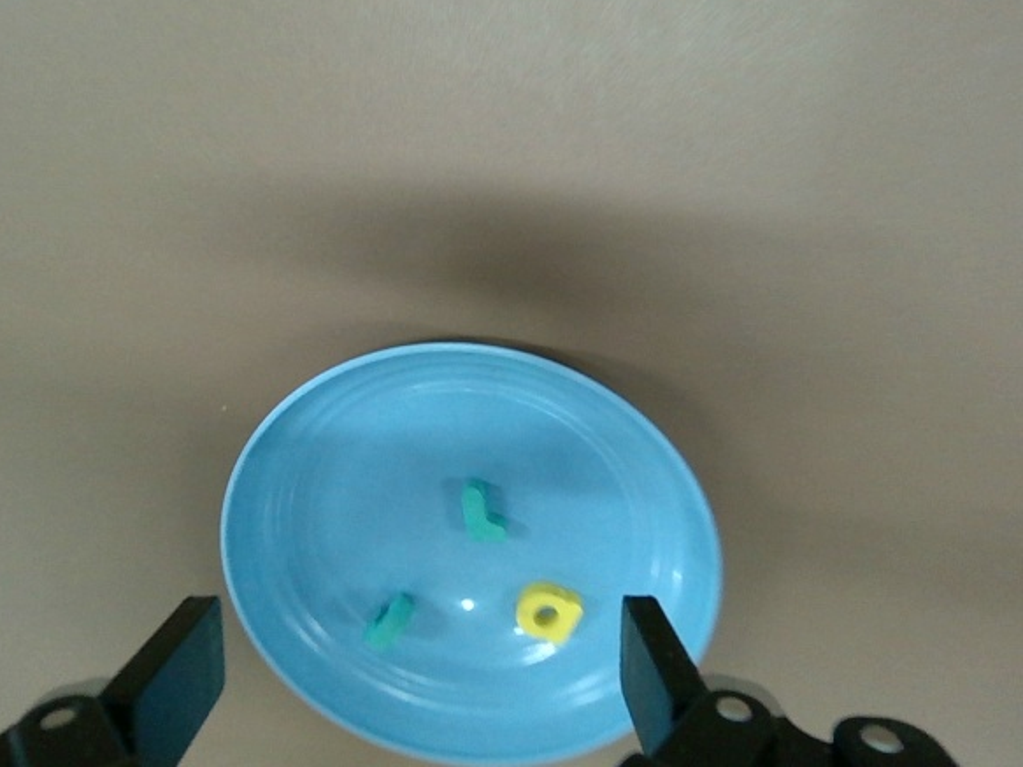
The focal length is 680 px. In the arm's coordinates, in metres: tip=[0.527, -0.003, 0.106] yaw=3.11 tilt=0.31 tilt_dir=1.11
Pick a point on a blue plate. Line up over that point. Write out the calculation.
Blue plate: pixel (343, 504)
Where the gripper would land: (477, 409)
Gap right in the image: about -0.059 m
Gap up in the image: about -0.047 m
Image right, in the arm's axes = (cos(yaw), sin(yaw)) = (cos(3.11), sin(3.11)) = (-1.000, 0.032)
Image up, in the arm's axes = (-sin(yaw), cos(yaw)) = (-0.032, -1.000)
Move = gap right * image right + gap up * image up = -0.059 * (-1.000, 0.032) + (-0.047) * (-0.032, -1.000) = (0.061, 0.045) m
Target = tip + move = (0.527, -0.003) + (0.061, 0.045) = (0.588, 0.042) m
Distance to move = sqrt(0.061^2 + 0.045^2) = 0.076 m
Lined up before the move (within 0.02 m)? 0.076 >= 0.02, so no
